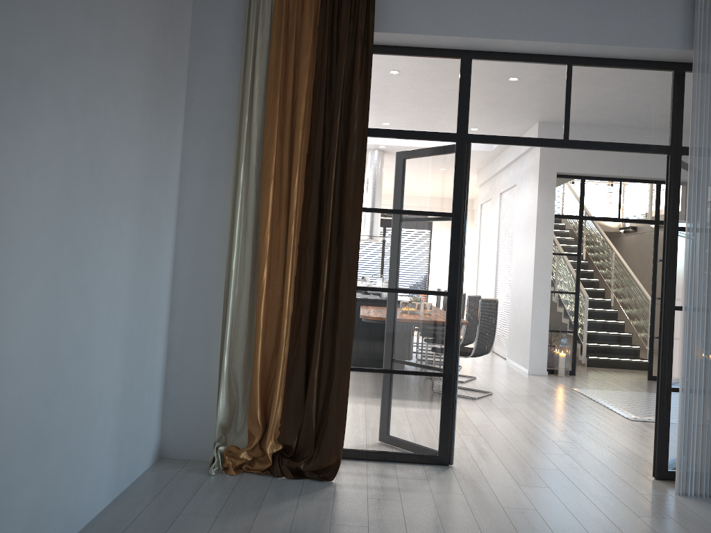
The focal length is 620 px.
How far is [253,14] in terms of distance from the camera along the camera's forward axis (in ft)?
12.5

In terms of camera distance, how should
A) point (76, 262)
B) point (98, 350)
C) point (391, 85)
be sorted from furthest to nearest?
point (391, 85) → point (98, 350) → point (76, 262)

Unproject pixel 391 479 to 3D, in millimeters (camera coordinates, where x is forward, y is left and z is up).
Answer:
(3608, -210, -1346)

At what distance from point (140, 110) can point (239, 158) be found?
2.58ft

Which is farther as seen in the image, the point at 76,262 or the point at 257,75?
the point at 257,75

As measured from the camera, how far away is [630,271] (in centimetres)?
1010

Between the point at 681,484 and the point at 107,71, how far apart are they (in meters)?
3.85

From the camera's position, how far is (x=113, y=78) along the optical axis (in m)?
2.75

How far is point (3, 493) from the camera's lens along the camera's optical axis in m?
2.08

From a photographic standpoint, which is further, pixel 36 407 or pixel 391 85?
pixel 391 85

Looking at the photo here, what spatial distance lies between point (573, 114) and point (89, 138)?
2.96m

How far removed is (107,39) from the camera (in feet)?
8.74

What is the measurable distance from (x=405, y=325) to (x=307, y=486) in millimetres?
1164

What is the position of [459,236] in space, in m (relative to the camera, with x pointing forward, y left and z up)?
(3.99, -0.67, 0.09)

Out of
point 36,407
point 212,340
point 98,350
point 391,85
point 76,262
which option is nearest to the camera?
point 36,407

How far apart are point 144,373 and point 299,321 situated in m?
0.91

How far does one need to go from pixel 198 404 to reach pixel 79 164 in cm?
183

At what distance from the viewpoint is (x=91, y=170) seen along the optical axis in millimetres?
2588

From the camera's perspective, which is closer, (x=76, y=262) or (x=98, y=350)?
(x=76, y=262)

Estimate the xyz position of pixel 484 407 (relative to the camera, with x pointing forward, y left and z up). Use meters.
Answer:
(5.82, -1.22, -1.49)

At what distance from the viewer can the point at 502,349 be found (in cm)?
976

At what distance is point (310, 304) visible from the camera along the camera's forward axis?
3667 millimetres

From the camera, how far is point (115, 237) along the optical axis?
2886 millimetres
